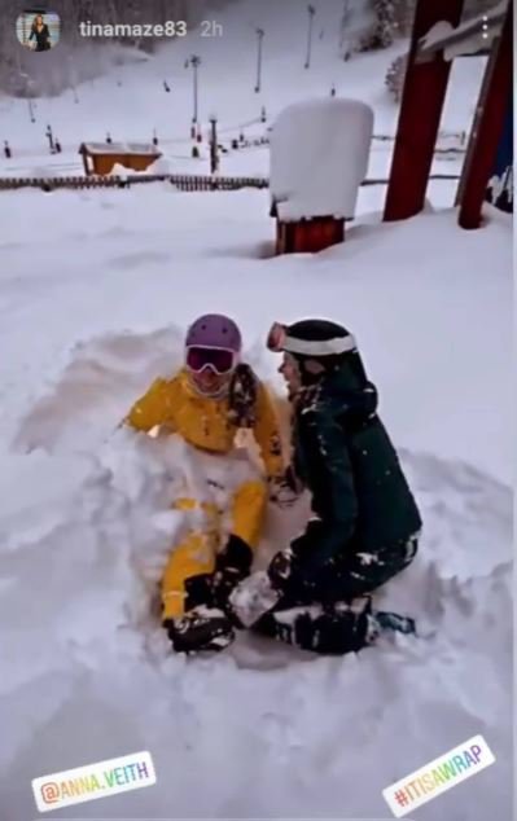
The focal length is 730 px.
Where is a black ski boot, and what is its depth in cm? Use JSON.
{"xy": [200, 631], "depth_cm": 254.6}
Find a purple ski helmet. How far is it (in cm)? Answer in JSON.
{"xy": [214, 333], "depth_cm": 298.7}
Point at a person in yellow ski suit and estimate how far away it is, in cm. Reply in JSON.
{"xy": [211, 431], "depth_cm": 321.7}
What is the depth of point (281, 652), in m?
2.67
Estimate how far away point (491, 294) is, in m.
4.77
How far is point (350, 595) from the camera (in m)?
2.66
